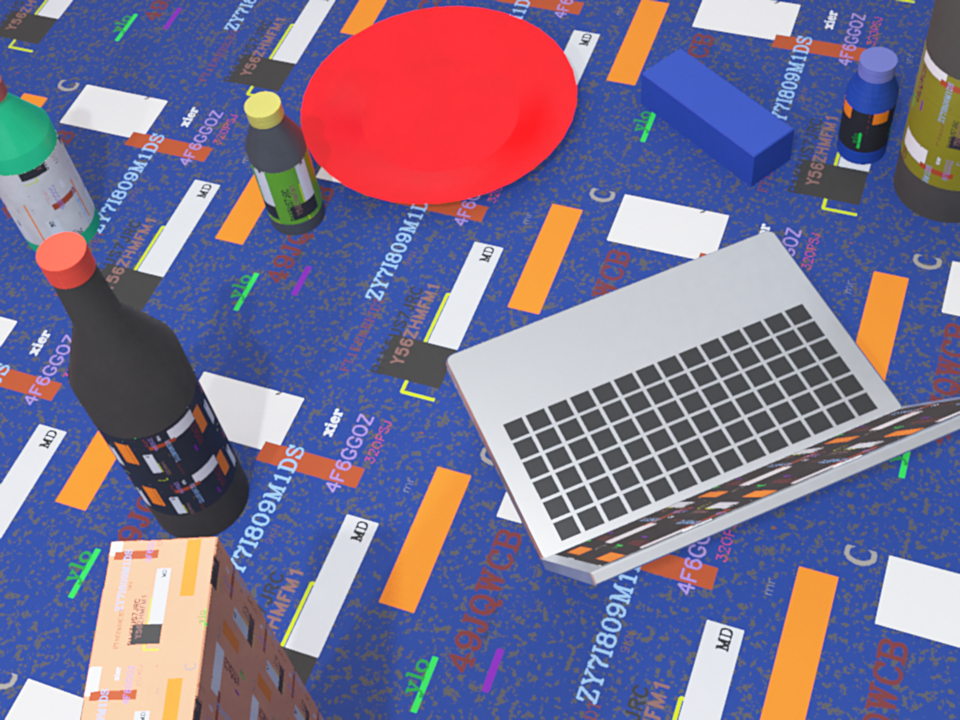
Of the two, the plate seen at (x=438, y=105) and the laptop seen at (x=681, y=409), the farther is the plate.
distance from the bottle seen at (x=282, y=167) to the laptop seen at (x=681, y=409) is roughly 38.9 cm
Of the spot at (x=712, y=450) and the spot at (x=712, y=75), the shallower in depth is the spot at (x=712, y=450).
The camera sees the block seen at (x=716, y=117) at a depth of 113.2 cm.
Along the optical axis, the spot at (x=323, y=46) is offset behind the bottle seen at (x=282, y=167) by 21.1 cm.
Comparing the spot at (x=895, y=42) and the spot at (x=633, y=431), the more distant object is the spot at (x=895, y=42).
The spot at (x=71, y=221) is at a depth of 114.7 cm.
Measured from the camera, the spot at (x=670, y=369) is 101.9 cm away.
